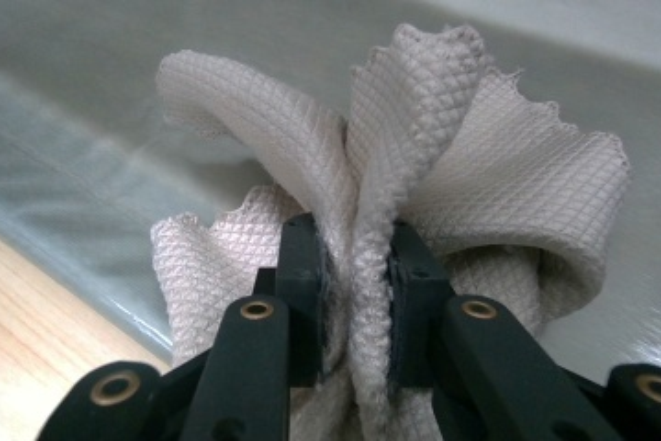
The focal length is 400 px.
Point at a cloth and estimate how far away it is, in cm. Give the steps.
Location: (513, 210)
Endpoints: (153, 232), (606, 232)
Size in the image = 606 - 153 = 453 px
Real size ≈ 11.1 cm
Depth = focal length × real size / size in the image = 400 × 11.1 / 453 = 9.8 cm
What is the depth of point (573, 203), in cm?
9.2
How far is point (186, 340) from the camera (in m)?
0.090
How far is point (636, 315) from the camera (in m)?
0.091
